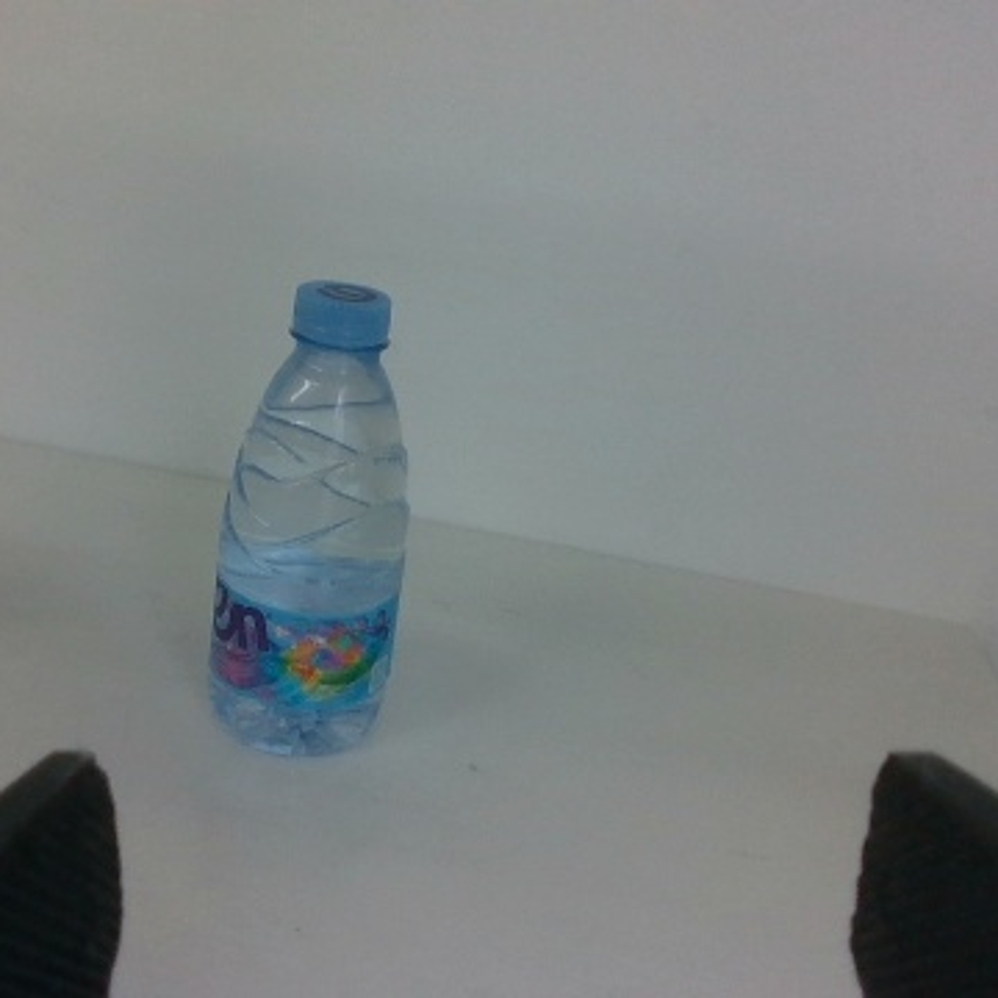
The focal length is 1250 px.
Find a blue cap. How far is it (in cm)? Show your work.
Position in the image: (342, 309)
Endpoints: (294, 309), (390, 322)
Span in the image = sqrt((390 - 294)**2 + (322 - 309)**2) = 97 px
Real span ~ 3.2 cm
Depth = focal length * real span / span in the image = 1250 * 3.2 / 97 = 41.2 cm
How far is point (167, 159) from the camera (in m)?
0.628
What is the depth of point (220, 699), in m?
0.454
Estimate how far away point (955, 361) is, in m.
0.619
